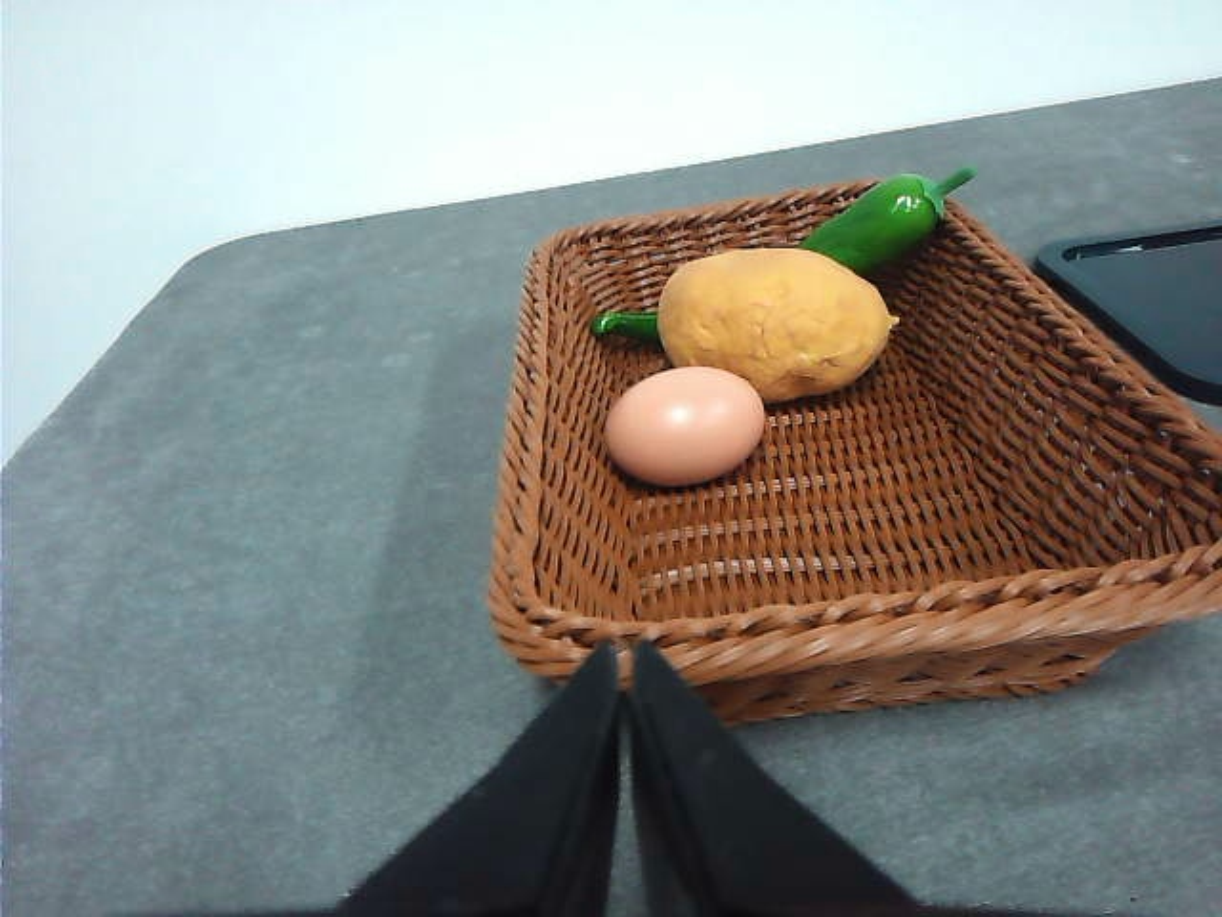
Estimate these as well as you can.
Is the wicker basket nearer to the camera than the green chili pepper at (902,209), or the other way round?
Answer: wicker basket
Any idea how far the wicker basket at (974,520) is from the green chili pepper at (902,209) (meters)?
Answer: 0.150
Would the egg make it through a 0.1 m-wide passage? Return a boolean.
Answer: True
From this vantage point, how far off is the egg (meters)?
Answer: 0.310
